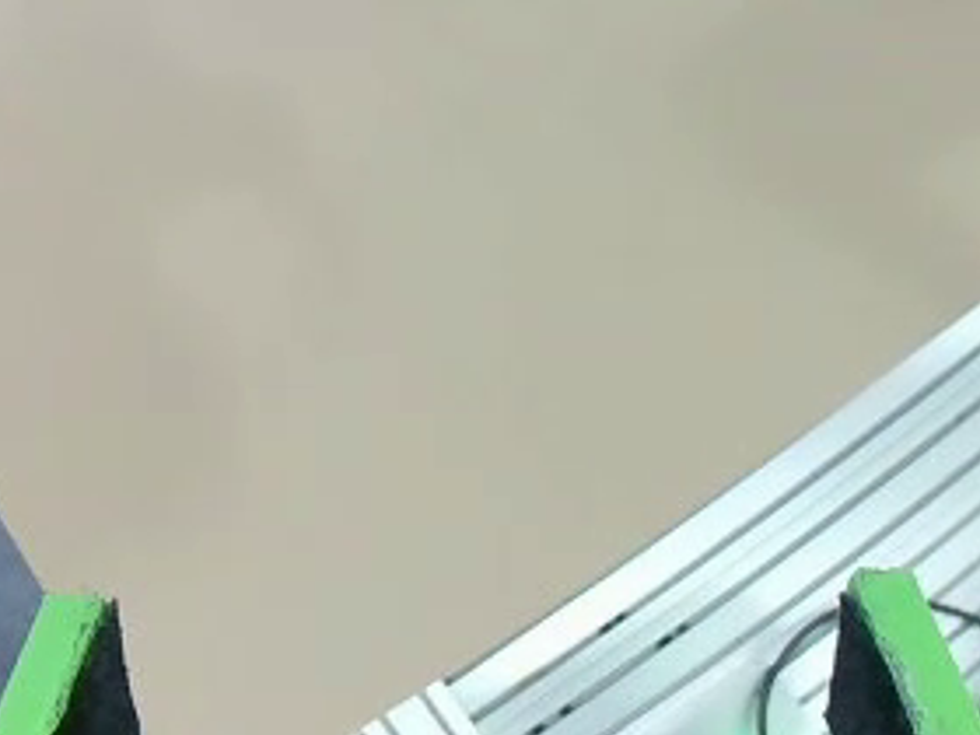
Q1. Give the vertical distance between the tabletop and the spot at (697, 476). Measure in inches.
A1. 0.0 inches

